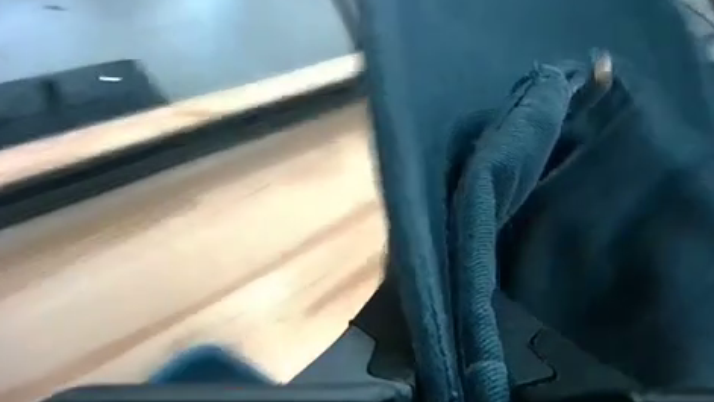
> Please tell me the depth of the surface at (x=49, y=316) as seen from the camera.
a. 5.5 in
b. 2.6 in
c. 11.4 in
c.
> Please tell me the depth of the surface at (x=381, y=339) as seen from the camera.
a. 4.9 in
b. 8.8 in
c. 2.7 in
c.
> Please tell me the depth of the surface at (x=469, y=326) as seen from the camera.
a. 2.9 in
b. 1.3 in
a.
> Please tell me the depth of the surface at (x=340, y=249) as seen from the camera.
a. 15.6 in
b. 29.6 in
a.
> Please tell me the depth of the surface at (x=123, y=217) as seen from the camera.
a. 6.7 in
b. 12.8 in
b.
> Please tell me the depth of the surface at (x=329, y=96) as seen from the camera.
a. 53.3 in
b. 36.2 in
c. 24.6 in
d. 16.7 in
d.
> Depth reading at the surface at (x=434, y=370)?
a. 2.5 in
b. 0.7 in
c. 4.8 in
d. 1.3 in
a.
